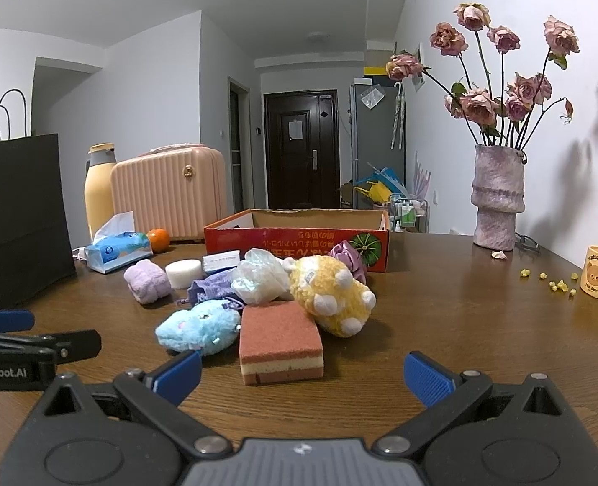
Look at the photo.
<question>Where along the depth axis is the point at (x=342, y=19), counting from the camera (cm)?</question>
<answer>Roughly 295cm from the viewpoint.</answer>
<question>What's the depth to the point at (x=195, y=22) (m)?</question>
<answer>Maybe 2.49m.</answer>
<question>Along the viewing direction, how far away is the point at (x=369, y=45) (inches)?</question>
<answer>130in.</answer>
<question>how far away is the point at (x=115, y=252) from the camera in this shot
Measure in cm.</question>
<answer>57cm, roughly.</answer>
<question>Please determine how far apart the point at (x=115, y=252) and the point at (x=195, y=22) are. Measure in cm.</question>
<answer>Roughly 309cm in a straight line.</answer>
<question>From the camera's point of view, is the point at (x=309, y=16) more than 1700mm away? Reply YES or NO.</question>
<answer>YES</answer>
